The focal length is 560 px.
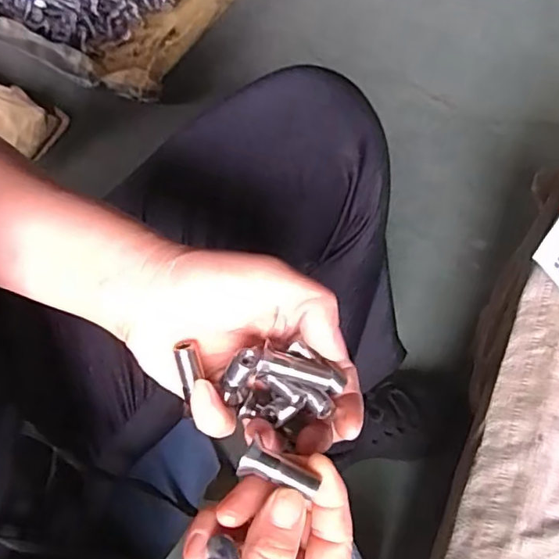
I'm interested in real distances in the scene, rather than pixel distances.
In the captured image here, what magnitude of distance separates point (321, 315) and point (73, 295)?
0.402 feet

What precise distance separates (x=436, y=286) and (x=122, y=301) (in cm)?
59.4

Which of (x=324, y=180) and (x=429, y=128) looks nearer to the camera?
(x=324, y=180)

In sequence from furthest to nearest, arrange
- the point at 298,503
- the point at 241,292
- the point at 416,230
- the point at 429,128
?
the point at 429,128
the point at 416,230
the point at 241,292
the point at 298,503

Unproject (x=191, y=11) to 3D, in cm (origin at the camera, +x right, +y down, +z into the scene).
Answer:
(-15.1, -46.2, 109.9)

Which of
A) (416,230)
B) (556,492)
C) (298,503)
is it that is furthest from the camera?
(416,230)

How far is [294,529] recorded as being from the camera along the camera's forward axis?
0.701ft

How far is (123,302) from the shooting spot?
0.265 metres

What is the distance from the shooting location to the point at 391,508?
650mm

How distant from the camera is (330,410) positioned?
0.260 meters

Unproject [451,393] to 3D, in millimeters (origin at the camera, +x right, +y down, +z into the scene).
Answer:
(207, 139, 645)

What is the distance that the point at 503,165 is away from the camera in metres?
0.892

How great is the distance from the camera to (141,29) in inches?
42.85

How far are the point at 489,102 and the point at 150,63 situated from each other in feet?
1.842

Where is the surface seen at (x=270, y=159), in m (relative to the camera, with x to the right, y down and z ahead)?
(-0.004, -0.076, 0.392)

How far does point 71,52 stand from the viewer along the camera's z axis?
1.021 meters

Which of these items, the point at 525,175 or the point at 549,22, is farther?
the point at 549,22

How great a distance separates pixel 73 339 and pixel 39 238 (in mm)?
171

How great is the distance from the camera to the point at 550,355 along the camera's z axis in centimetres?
39.6

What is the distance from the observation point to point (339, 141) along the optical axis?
1.277 ft

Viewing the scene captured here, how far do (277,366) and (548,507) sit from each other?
229 mm

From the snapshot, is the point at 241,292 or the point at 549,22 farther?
the point at 549,22

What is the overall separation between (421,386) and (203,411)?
0.474 meters
